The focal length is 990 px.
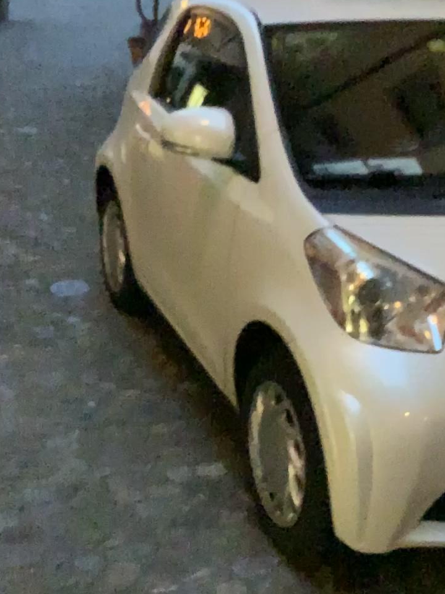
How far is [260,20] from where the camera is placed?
11.7 ft

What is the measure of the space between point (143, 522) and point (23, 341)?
1430 millimetres

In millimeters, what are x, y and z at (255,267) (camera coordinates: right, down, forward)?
(95, -86, 2840)

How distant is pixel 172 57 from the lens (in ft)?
13.2

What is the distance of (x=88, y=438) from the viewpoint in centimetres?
342

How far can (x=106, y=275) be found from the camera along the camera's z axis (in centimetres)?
453

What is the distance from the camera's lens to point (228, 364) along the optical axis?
3210mm

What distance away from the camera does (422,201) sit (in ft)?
9.23

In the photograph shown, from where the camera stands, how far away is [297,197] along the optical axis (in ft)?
9.00

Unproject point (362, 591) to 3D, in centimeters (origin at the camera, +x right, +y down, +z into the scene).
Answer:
(38, 80, 268)

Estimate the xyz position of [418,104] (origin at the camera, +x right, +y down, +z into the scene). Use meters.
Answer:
(0.86, -0.85, 4.34)

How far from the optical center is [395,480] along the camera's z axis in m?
2.42

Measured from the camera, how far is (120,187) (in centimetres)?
420
